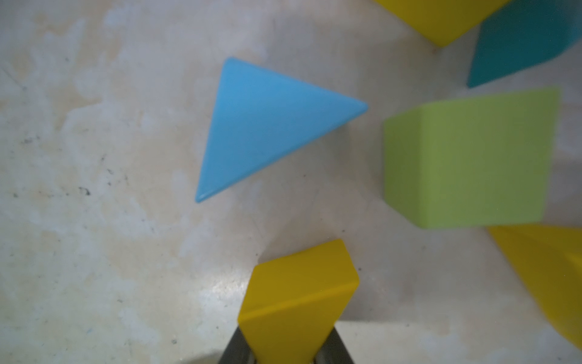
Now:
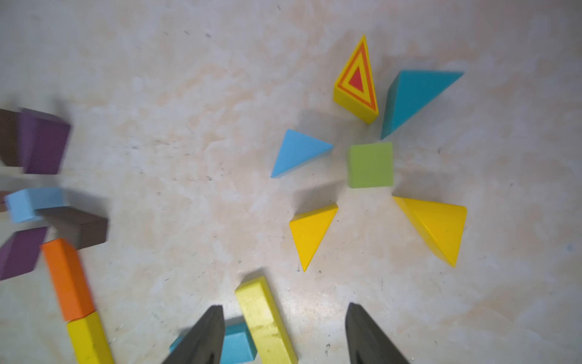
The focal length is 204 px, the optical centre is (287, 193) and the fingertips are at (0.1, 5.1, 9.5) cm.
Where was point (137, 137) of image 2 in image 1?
out of view
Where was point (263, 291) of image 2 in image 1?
out of view
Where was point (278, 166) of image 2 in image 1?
[208, 175]
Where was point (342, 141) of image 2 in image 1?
[373, 92]
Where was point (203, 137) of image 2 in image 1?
[52, 100]
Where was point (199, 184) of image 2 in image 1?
[68, 205]
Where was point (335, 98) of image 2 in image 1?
out of view
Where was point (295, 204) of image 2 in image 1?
[269, 239]
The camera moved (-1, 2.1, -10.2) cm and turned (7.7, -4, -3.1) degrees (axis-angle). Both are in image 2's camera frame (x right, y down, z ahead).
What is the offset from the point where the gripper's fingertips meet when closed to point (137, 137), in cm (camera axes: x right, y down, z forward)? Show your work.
Match in image 1: out of view, so can't triangulate
Estimated depth ≈ 21.3 cm
Right of the camera ≈ -15.6 cm
Down from the camera ≈ -5.4 cm
From the fingertips = (right, down, depth) − fingertips = (-15.6, -5.4, 21.3) − (0.1, 5.1, 9.5) = (-15.7, -10.5, 11.8) cm
Is that point where the fingertips would close? no
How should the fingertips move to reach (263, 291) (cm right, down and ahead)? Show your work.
Match in image 1: out of view, so can't triangulate
Estimated depth ≈ 18.8 cm
Right of the camera ≈ -2.1 cm
Down from the camera ≈ 8.4 cm
From the fingertips = (right, down, depth) − fingertips = (-2.1, 8.4, 18.8) − (0.1, 5.1, 9.5) = (-2.2, 3.3, 9.3) cm
Is that point where the fingertips would close? no
